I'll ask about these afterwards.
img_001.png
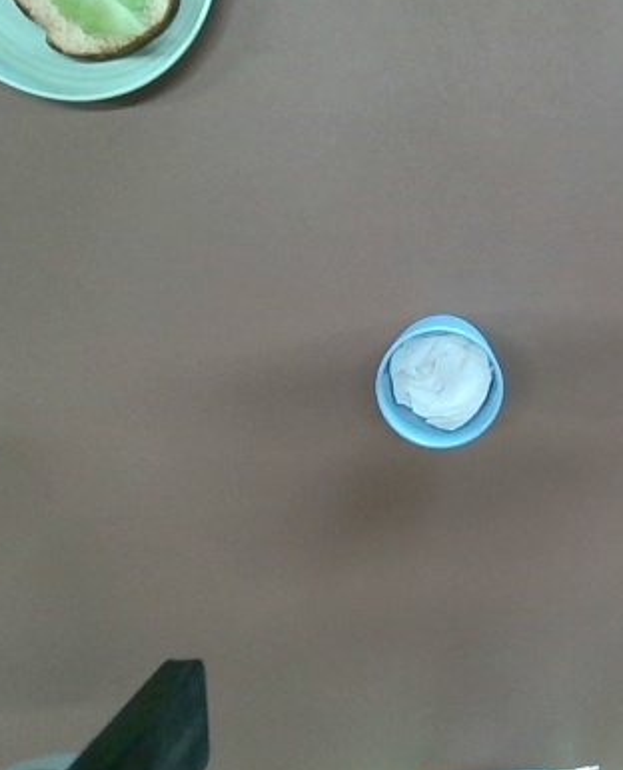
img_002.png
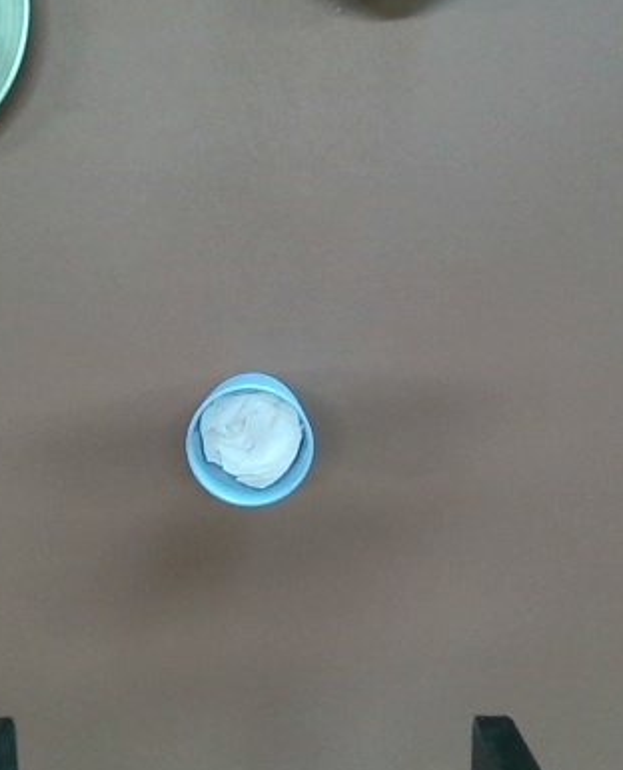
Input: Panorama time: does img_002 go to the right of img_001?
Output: yes
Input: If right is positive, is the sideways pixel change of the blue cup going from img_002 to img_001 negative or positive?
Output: positive
